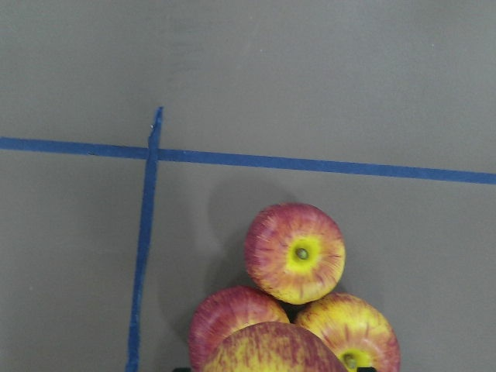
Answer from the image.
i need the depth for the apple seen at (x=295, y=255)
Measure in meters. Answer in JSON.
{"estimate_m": 0.242}

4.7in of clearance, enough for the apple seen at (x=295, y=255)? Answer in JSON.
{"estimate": true}

